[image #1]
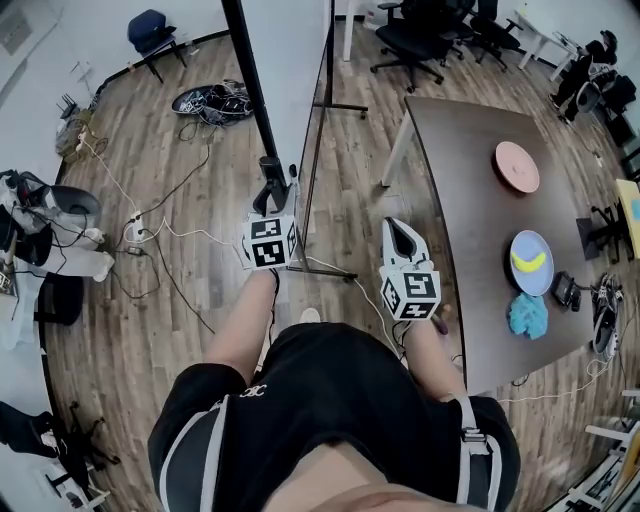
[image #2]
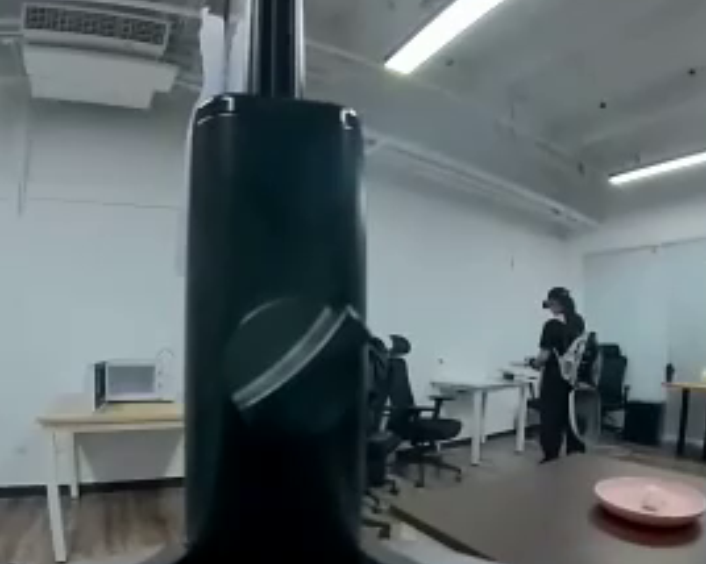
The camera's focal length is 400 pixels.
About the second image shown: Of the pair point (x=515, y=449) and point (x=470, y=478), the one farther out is point (x=515, y=449).
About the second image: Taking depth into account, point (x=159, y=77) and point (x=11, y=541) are 2.92 metres apart.
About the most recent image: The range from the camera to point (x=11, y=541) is 1.30 metres.
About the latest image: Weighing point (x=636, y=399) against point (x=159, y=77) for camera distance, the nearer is point (x=159, y=77).
